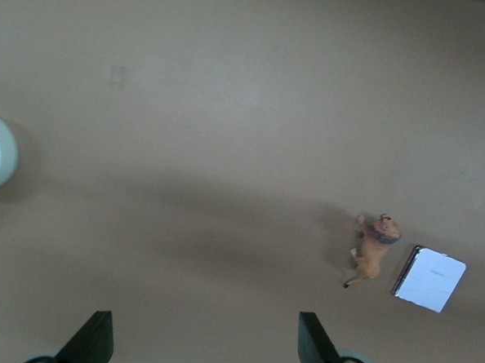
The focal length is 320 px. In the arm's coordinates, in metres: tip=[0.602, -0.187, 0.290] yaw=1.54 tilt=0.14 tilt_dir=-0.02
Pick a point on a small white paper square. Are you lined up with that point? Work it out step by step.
Small white paper square: at (431, 275)
Where the gripper would land: (218, 196)
Offset right in the picture ~ 0.317 m
Offset up in the picture ~ -0.125 m
Picture right, in the arm's axes = (cos(yaw), sin(yaw)) = (cos(1.54), sin(1.54)) = (0.031, 1.000)
Picture up, in the arm's axes = (-sin(yaw), cos(yaw)) = (-1.000, 0.031)
Move = offset right * picture right + offset up * picture up = 0.317 * (0.031, 1.000) + (-0.125) * (-1.000, 0.031) = (0.135, 0.313) m
New position = tip + move = (0.602, -0.187) + (0.135, 0.313) = (0.737, 0.126) m
Length of the move = sqrt(0.135**2 + 0.313**2) = 0.341 m
Lined up (within 0.02 m)? 0.341 >= 0.02, so no
